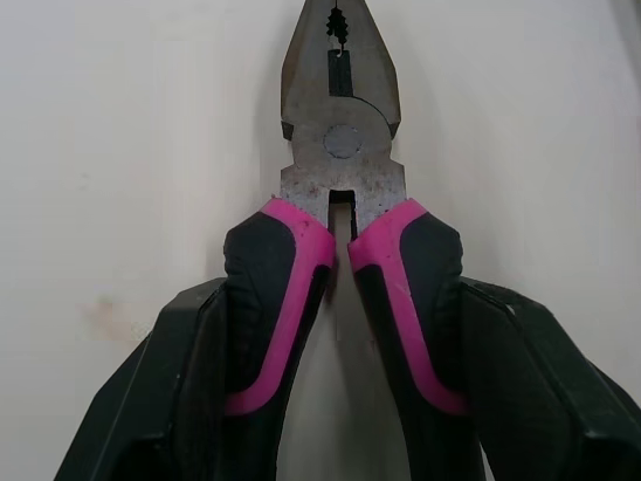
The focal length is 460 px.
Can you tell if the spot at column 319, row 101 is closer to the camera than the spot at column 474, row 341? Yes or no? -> No
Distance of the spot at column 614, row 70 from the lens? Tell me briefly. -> About 12.6 centimeters from the camera.
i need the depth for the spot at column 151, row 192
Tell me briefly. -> 10.8 centimeters or so.
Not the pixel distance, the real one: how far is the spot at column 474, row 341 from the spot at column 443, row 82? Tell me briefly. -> About 7.0 centimeters, straight-line.
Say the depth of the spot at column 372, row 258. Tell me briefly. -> Close to 9.2 centimeters.
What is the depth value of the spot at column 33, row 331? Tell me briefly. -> 9.9 centimeters from the camera.
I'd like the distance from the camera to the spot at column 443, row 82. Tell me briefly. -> Somewhere near 12.1 centimeters.
